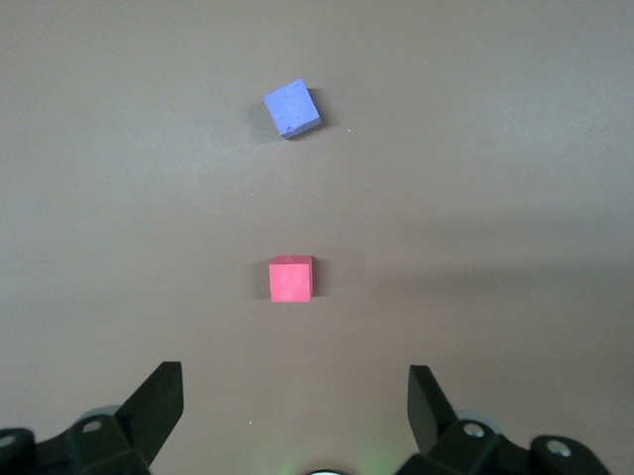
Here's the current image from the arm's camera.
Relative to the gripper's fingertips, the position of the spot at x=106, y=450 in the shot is lower.
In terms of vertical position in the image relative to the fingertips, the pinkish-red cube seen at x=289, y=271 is further up.
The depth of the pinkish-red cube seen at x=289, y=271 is 58 centimetres.
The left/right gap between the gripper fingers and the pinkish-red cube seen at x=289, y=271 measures 4 centimetres left.
